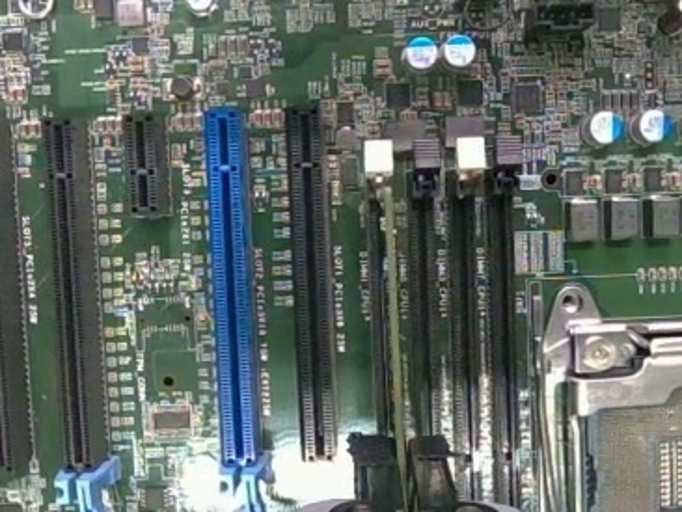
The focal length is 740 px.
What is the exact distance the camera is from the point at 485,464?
0.636 feet

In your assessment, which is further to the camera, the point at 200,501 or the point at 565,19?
the point at 200,501

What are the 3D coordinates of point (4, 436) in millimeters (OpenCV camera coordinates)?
(-87, 47, 193)

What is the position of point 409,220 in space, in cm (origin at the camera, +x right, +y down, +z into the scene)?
(1.8, -0.9, 19.0)

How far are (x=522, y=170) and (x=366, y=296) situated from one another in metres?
0.05

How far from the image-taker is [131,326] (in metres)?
0.20

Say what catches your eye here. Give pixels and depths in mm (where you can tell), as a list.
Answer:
- white end clip (377, 159): 175 mm
- ram (395, 321)

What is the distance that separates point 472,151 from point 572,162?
0.03m

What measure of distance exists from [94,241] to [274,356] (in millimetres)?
56

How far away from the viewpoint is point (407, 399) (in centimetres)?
19.4

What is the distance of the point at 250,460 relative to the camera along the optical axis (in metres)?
0.19

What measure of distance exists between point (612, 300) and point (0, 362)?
0.16m

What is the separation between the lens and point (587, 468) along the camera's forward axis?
192 mm

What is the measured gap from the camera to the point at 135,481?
7.87 inches

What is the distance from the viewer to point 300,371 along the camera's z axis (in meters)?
0.19

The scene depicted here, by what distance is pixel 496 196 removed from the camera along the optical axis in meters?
0.19
